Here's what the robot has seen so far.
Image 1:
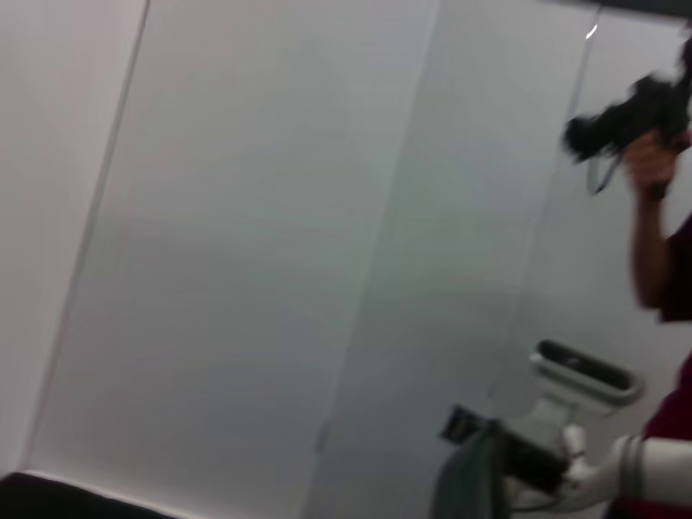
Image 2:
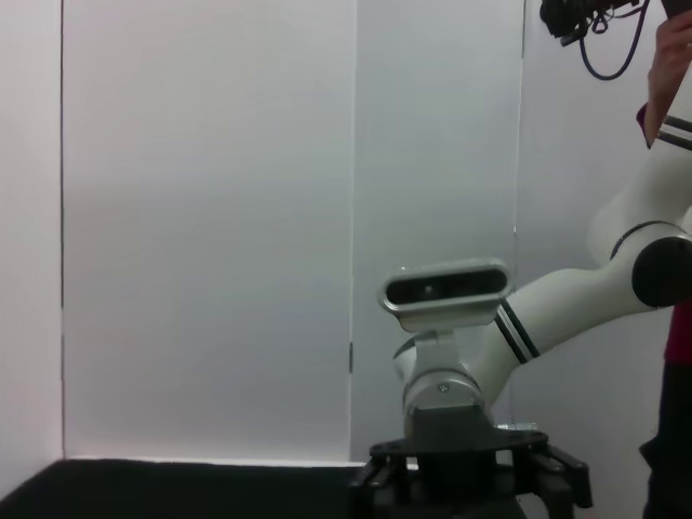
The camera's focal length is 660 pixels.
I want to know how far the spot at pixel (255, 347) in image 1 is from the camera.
91.9 centimetres
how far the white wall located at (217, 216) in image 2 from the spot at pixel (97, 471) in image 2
35.8 centimetres
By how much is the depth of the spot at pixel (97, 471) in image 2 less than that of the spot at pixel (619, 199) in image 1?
13.6 centimetres
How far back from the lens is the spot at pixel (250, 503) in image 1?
90.5 centimetres
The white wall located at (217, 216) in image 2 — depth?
89.2 centimetres
